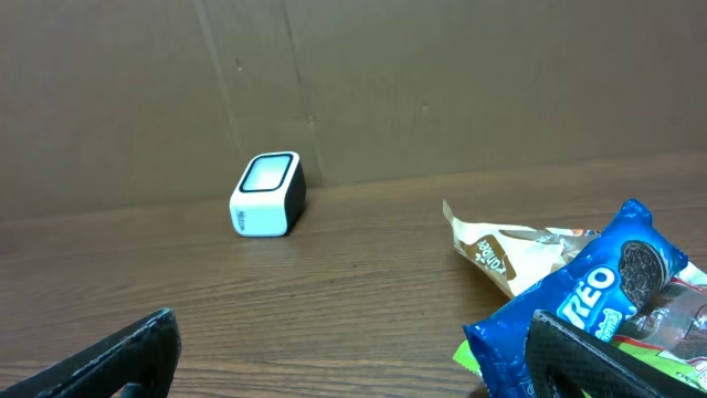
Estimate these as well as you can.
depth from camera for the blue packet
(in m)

0.221

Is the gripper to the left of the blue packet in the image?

yes

